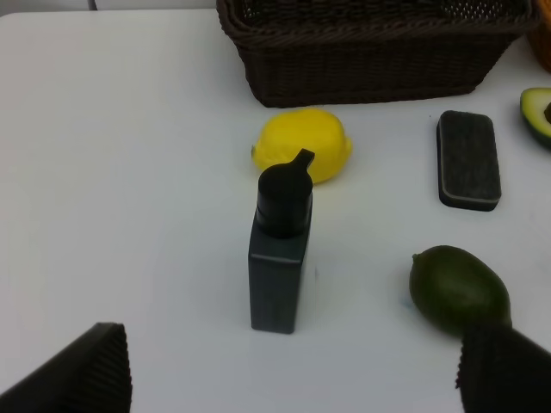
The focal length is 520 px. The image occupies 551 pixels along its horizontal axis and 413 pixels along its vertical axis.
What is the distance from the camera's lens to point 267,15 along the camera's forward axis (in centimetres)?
59.7

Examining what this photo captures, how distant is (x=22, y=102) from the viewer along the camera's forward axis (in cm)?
52.0

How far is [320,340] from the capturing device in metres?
0.386

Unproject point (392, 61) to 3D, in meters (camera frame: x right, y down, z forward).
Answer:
(0.105, -0.139, 0.492)

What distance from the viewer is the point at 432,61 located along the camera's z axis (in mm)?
499

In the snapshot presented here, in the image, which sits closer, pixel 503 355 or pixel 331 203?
pixel 503 355

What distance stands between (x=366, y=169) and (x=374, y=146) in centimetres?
3.2

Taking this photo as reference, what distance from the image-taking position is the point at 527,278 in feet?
1.395

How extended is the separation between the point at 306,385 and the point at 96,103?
343mm

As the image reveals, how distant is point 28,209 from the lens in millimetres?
445

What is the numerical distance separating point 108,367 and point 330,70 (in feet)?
1.398

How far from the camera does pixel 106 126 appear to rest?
507 mm

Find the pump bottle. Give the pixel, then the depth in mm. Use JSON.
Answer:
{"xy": [277, 258], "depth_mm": 302}

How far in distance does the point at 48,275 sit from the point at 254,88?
0.257 metres

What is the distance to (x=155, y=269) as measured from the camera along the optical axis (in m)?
0.416

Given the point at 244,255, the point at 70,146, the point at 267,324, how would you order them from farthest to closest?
1. the point at 70,146
2. the point at 244,255
3. the point at 267,324

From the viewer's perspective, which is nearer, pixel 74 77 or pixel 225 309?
pixel 225 309

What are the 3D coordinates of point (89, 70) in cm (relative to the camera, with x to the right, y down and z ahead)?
(-20.0, -14.7, 55.4)
